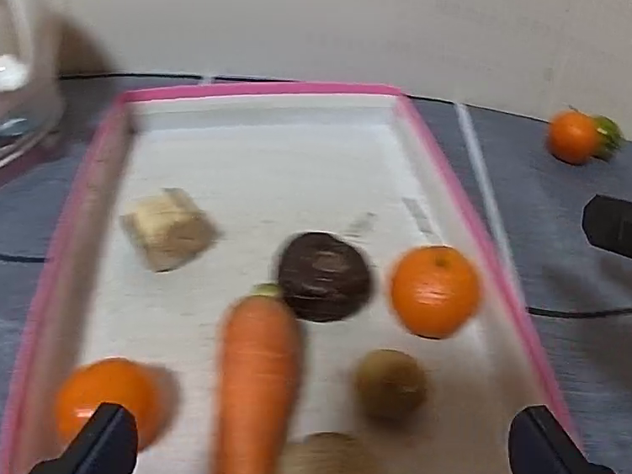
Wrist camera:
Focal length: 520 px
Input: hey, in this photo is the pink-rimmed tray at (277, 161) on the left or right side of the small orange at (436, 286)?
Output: left
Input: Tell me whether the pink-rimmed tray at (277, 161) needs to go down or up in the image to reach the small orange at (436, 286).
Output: down
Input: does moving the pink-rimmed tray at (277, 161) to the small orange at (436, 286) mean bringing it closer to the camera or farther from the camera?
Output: closer
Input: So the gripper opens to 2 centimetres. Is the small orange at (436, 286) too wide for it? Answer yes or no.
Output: Yes.
